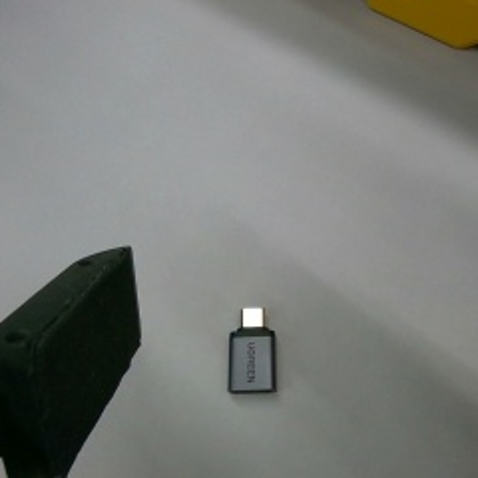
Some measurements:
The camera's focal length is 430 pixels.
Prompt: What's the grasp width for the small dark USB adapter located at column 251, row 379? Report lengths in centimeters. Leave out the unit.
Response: 1.3

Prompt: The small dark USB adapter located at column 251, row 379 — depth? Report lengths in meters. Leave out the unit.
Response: 0.129

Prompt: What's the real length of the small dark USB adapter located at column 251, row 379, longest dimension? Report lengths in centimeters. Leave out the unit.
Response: 2.5

